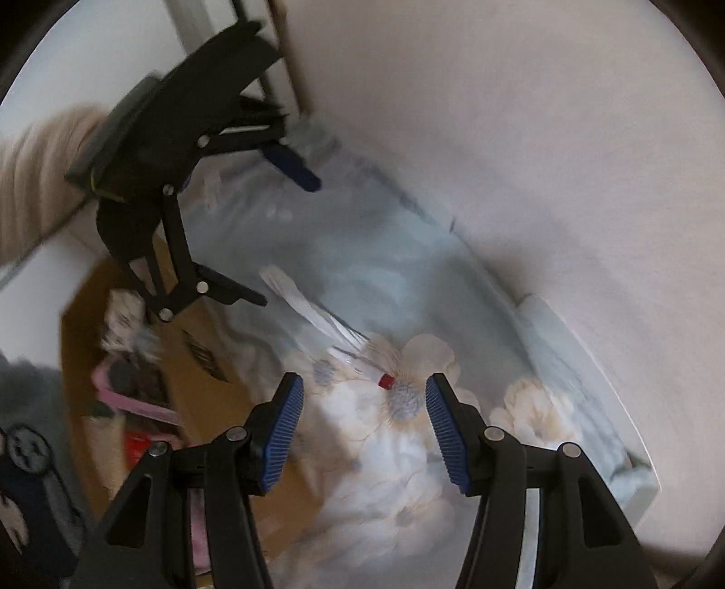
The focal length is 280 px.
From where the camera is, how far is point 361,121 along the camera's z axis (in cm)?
27.8

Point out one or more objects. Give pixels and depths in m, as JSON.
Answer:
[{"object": "tube", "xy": [385, 381], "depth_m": 0.209}, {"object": "box", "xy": [200, 363], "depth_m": 0.227}]

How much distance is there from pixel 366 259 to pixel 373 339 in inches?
3.07

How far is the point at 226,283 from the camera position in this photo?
175mm

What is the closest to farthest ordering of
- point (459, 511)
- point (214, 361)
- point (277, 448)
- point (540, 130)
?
1. point (277, 448)
2. point (540, 130)
3. point (459, 511)
4. point (214, 361)

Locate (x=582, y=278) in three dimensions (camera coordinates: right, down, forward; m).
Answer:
(0.155, -0.020, 0.147)

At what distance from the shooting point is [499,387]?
0.20 m

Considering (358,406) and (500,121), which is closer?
(500,121)

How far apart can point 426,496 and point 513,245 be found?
0.683 ft

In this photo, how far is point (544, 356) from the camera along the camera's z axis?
19.6cm

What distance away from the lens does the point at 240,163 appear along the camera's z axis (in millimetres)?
329

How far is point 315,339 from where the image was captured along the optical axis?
0.23 meters

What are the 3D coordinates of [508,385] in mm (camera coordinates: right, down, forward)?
(120, 64, 195)

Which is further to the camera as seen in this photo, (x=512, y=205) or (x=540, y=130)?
(x=512, y=205)

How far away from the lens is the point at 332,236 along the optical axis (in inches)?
10.77

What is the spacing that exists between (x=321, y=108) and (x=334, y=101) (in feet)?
0.14

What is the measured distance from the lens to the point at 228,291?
0.585 feet

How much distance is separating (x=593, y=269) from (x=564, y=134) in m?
0.09
